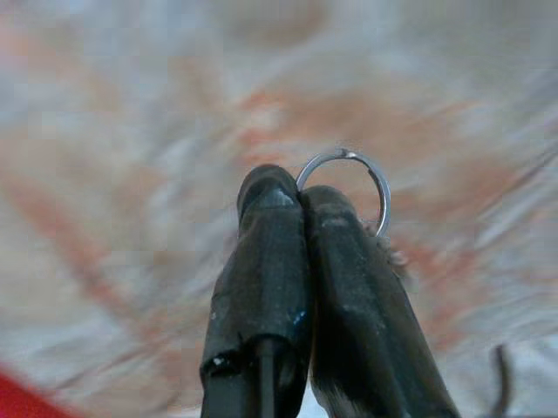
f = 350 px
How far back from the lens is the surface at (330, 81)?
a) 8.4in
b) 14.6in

a) 8.4in

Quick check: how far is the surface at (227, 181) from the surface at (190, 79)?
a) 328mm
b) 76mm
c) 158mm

b) 76mm

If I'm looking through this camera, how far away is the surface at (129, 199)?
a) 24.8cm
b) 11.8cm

a) 24.8cm

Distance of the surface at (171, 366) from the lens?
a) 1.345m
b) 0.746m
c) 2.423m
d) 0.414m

d) 0.414m

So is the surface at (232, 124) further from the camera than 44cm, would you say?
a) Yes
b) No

b) No

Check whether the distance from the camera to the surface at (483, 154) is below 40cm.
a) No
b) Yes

b) Yes

